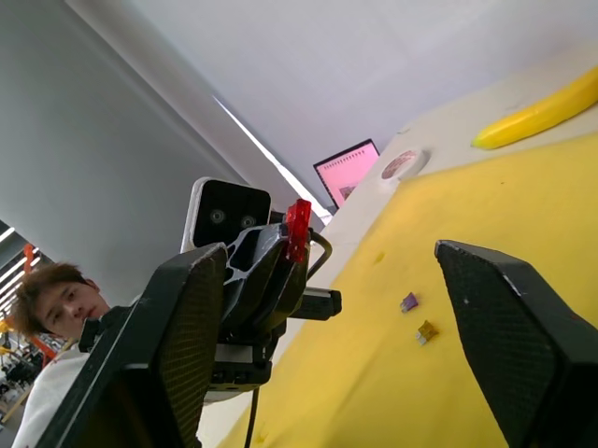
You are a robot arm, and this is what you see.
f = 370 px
From the lens, the red fuse at (x=299, y=228) is about 4.9 inches away.
From the lens, point (x=92, y=311) is about 40.0 inches away.
From the lens, point (x=559, y=91) is about 18.3 inches away.
From the lens, point (x=561, y=111) is about 18.1 inches away.
From the lens, point (x=217, y=309) is about 3.7 inches away.
